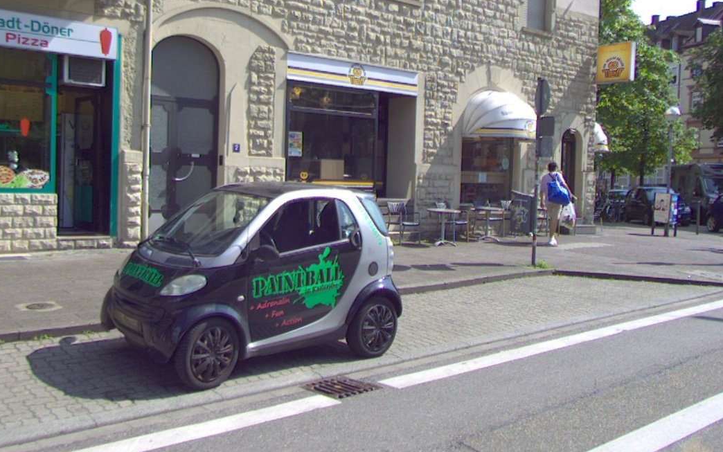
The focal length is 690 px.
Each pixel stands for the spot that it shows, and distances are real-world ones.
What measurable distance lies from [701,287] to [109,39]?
10101mm

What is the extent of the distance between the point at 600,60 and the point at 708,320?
41.4 ft

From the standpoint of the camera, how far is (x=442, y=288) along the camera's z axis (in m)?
10.1

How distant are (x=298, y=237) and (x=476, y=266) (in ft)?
17.2

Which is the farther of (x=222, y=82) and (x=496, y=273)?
(x=222, y=82)

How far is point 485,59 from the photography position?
16880mm

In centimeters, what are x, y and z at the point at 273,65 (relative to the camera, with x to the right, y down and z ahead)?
(-165, -293, 1279)

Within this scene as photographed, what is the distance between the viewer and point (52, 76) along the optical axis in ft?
32.8

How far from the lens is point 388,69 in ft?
48.5

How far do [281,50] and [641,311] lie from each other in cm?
752

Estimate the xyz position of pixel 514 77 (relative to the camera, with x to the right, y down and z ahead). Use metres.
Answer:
(3.79, -3.61, 17.66)

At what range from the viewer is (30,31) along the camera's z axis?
31.7 ft

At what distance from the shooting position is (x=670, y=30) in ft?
274

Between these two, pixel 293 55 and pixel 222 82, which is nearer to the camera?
pixel 222 82

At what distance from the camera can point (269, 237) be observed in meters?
5.84

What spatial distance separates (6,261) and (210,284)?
5.27m

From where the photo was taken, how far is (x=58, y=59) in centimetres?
1041

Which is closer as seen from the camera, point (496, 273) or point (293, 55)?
point (496, 273)

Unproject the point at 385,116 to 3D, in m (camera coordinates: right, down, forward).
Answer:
(0.54, -2.44, 16.00)

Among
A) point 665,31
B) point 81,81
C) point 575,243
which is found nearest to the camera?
point 81,81

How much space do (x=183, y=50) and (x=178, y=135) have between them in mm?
1461

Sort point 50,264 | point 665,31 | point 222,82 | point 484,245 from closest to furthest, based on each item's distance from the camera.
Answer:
point 50,264, point 222,82, point 484,245, point 665,31

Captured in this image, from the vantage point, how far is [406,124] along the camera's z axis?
51.6 ft
